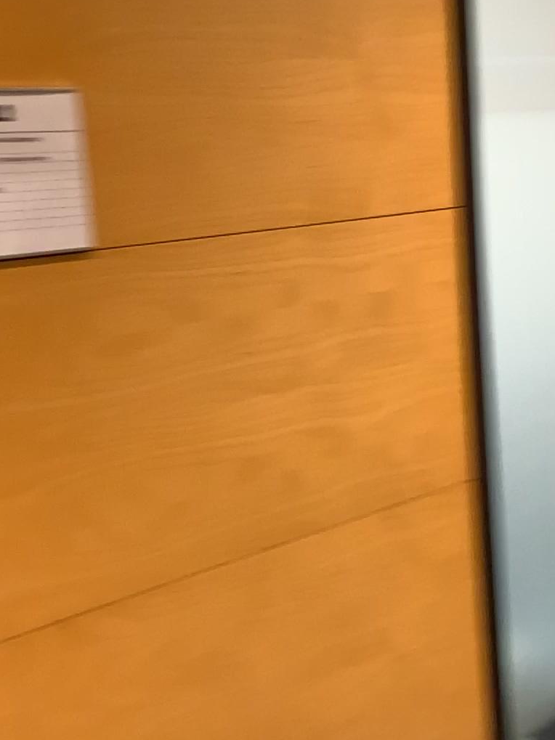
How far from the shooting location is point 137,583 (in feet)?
5.54

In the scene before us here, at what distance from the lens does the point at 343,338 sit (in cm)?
197

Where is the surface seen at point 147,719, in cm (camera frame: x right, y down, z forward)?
(-19, 52, 172)

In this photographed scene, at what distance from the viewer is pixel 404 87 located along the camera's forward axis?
203 cm

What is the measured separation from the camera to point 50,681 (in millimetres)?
1591

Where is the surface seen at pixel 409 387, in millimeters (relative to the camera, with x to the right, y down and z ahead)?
(237, 32, 2093)

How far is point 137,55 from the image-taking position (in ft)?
5.36

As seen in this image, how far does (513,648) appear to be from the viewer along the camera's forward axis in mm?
2414

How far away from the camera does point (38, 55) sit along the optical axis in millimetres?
1516

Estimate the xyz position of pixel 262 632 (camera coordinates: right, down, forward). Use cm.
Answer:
(-2, 43, 187)

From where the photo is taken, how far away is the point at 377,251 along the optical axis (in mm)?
2008

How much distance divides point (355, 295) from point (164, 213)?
0.43m

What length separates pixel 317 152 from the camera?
74.5 inches
